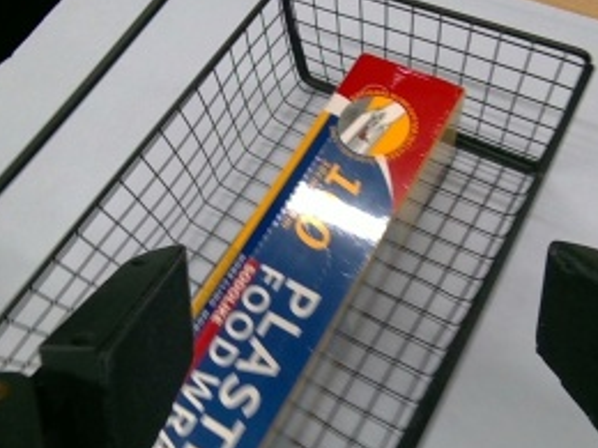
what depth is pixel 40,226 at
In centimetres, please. Approximately 29cm.
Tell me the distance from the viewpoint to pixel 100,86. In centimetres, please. Approximately 33cm.
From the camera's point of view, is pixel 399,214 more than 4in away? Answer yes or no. Yes.
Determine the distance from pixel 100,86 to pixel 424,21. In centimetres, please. Approximately 21cm.
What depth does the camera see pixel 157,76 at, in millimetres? Approximately 328mm.
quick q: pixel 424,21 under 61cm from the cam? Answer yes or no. Yes.
